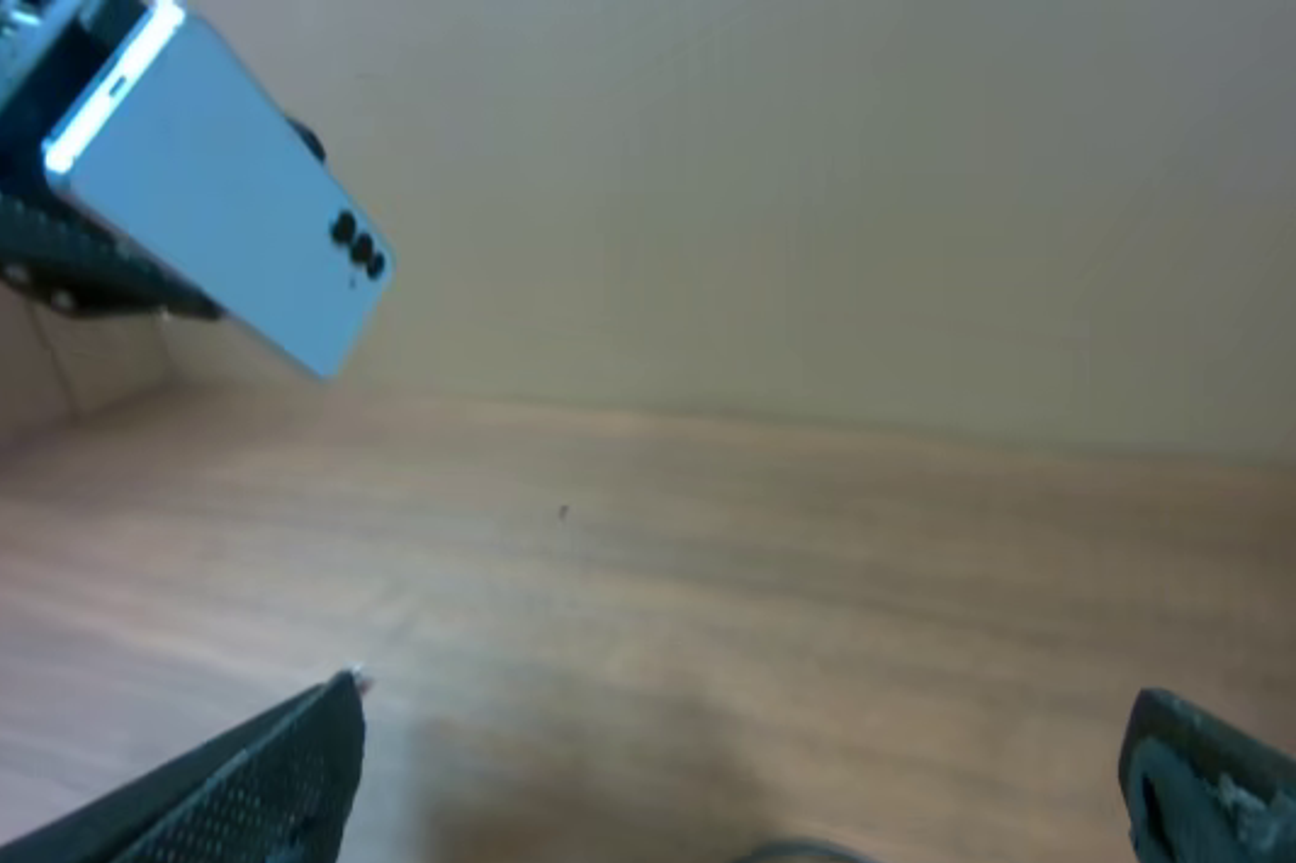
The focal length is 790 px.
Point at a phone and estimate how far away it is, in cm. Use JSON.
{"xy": [181, 159], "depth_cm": 25.2}
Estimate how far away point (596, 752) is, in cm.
36.8
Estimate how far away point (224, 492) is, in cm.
64.7
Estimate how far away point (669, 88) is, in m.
0.590
